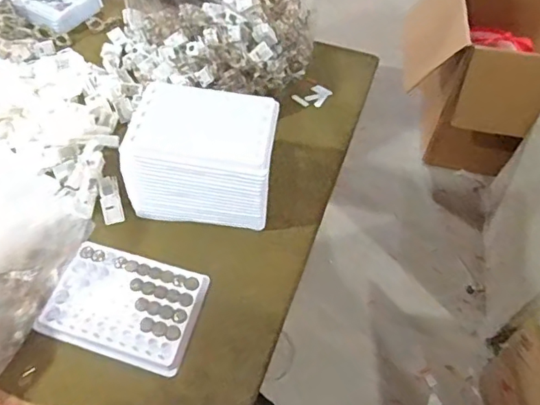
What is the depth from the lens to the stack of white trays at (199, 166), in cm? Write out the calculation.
Opposite edges: (118, 147), (270, 166)
Physical size parallel to the image plane: about 14.8 cm
Size in pixels = sqrt((270 - 118)^2 + (166 - 147)^2) = 153 px
Focal length: about 510 px
Distance = focal length * physical size / size in pixels = 510 * 14.8 / 153 = 49.3 cm
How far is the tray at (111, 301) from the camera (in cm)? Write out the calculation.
Opposite edges: (57, 282), (192, 330)
Physical size parallel to the image plane: about 12.5 cm
Size in pixels = sqrt((192 - 57)^2 + (330 - 282)^2) = 143 px
Distance = focal length * physical size / size in pixels = 510 * 12.5 / 143 = 44.6 cm
